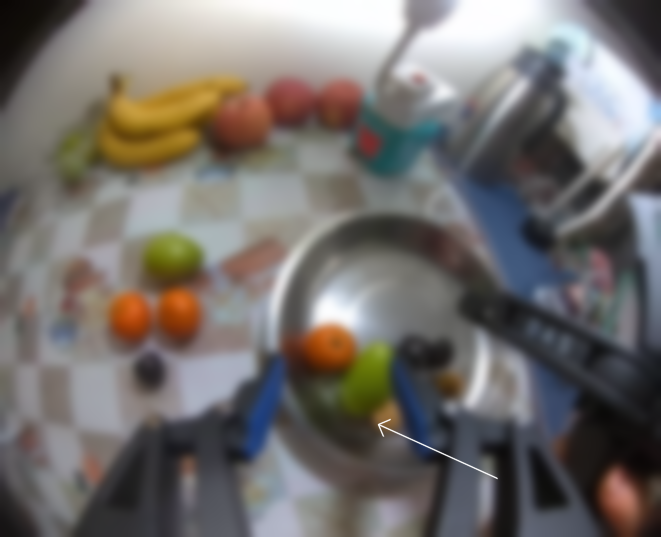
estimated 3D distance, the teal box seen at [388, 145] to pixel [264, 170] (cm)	14.3
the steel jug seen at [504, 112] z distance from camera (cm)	24.1
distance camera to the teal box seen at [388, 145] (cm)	24.9
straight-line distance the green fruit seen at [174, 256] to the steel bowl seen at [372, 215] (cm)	17.2
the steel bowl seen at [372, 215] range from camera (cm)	22.0
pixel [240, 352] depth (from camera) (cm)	18.3
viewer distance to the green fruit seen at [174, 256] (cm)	16.7
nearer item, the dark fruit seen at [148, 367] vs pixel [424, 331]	dark fruit seen at [148, 367]
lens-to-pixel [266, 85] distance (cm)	28.9
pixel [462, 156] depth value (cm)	33.6
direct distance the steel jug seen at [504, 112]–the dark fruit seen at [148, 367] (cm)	51.2
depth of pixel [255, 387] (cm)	8.7
